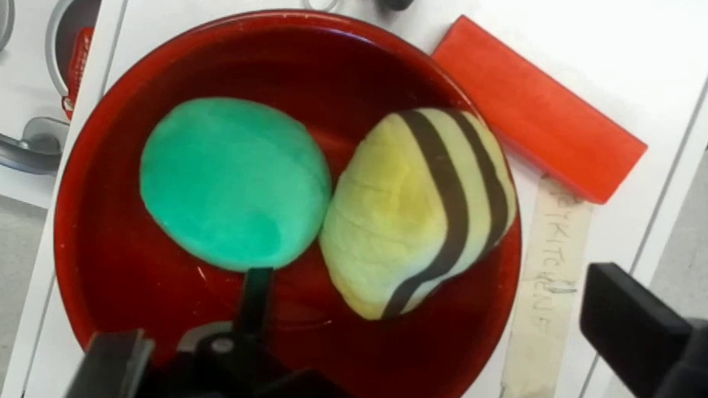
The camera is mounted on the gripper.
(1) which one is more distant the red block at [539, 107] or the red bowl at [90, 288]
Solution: The red block.
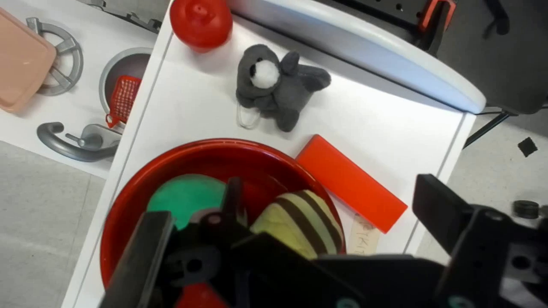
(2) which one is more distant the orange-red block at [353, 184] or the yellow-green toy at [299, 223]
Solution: The orange-red block.
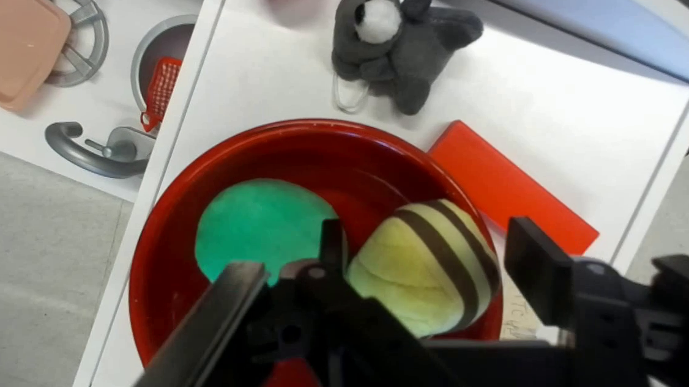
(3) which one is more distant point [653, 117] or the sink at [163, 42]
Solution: The sink at [163, 42].
